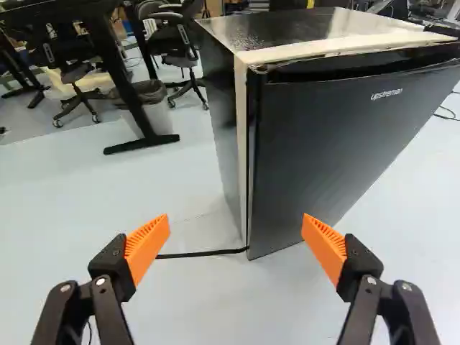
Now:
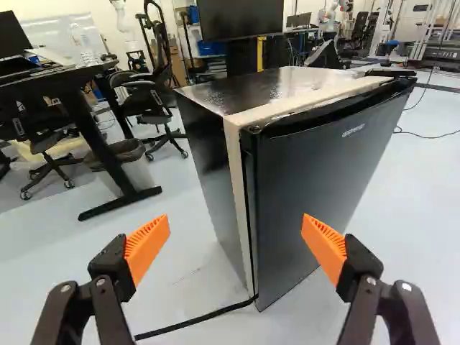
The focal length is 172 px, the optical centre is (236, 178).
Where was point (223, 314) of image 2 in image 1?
[217, 255]
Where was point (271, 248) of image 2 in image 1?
[266, 206]
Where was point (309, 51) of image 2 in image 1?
[374, 0]
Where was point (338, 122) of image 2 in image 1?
[369, 79]
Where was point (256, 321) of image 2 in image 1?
[244, 268]
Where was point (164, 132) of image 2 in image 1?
[188, 78]
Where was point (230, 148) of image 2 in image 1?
[237, 92]
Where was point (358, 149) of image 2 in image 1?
[386, 120]
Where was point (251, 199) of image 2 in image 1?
[251, 152]
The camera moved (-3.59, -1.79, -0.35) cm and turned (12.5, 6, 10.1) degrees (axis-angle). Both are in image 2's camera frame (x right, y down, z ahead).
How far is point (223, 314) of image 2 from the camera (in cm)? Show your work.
Same point in image 1: (217, 255)
Lens distortion: small
Corrected for the turn = (217, 255) rotated by (-12.5, -6, -10.1) degrees = (214, 312)
Parallax in x = 214 - 223 = -9 px, too small to triangulate
Depth ≈ 71.2 cm
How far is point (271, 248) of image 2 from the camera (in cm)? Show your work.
Same point in image 1: (266, 206)
Lens distortion: small
Corrected for the turn = (266, 206) rotated by (-12.5, -6, -10.1) degrees = (257, 241)
Parallax in x = 257 - 271 = -14 px
Pixels from centre = 257 - 236 = 21 px
Depth = (focal length × move right - pixels from centre × move ahead) / parallax = (172 × (-3.59) - 21 × (-0.35)) / (-14) = (-617.48 - (-7.35)) / (-14) = -610.13 / (-14) = 43.6 cm
